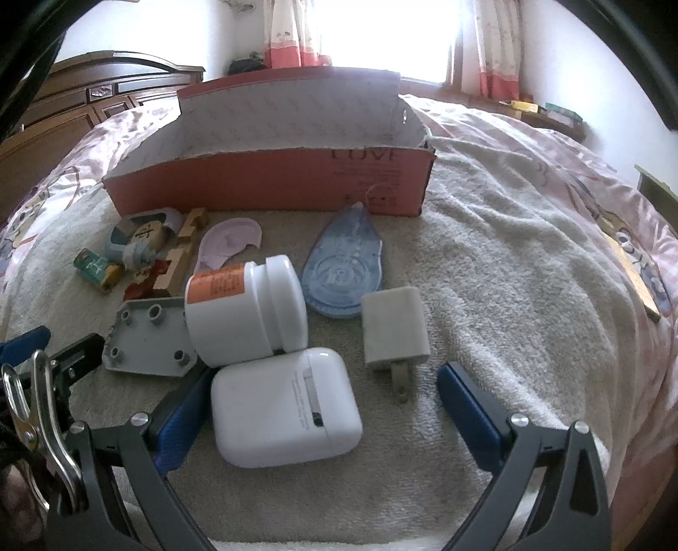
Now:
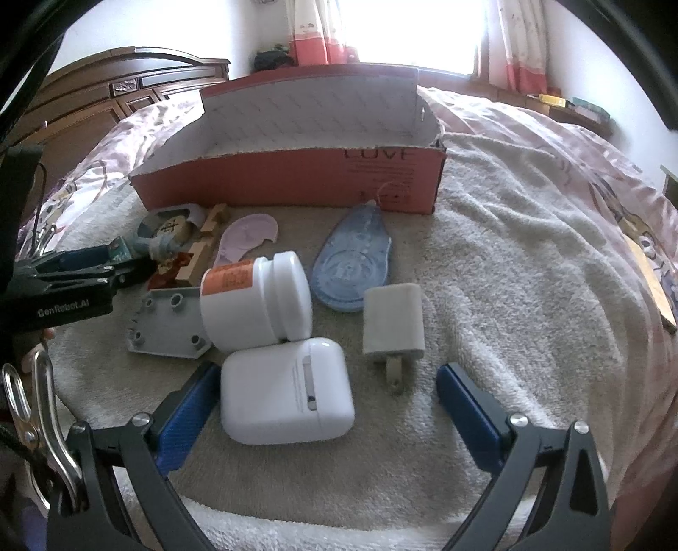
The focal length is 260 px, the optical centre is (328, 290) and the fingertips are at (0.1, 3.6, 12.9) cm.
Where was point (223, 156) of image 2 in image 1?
[201, 157]
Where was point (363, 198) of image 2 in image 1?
[349, 202]
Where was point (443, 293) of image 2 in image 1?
[436, 295]
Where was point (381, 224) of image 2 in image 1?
[370, 227]
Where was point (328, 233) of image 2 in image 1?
[315, 237]
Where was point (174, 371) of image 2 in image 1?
[158, 390]
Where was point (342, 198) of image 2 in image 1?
[326, 202]
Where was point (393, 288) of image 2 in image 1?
[391, 293]
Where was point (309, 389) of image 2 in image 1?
[313, 404]
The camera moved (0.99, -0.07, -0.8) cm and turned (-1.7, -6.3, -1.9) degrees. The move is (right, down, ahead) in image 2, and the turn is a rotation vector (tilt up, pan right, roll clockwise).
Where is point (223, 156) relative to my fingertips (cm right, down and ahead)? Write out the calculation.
In image 1: (201, 157)
Lens distortion: too large to triangulate
Depth by eye ~ 14.6 cm
Right of the camera ~ -7.0 cm
Down from the camera ~ -8.9 cm
From the fingertips = (right, down, depth) - fingertips = (-7.0, -8.9, 14.6) - (0.1, 3.6, 12.9) = (-7.1, -12.5, 1.7) cm
Would closing now pinch that exact spot? no
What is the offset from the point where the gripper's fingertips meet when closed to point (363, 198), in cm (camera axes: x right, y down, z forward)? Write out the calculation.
In image 1: (349, 202)
Lens distortion: small
Corrected for the turn = (349, 202) rotated by (1.7, 6.3, 1.9) degrees = (382, 193)
Shift in x = 382 - 363 = 19 px
Pixels from centre = 382 - 328 = 54 px
Depth = (focal length * move right - pixels from centre * move ahead) / shift = (260 * 0.99 - 54 * (-0.8)) / 19 = (257.4 - (-43.2)) / 19 = 300.6 / 19 = 15.8 cm
Right of the camera ~ 2.3 cm
Down from the camera ~ -5.8 cm
From the fingertips = (right, down, depth) - fingertips = (2.3, -5.8, 15.8) - (0.1, 3.6, 12.9) = (2.2, -9.4, 2.9) cm
Would closing now pinch that exact spot? no
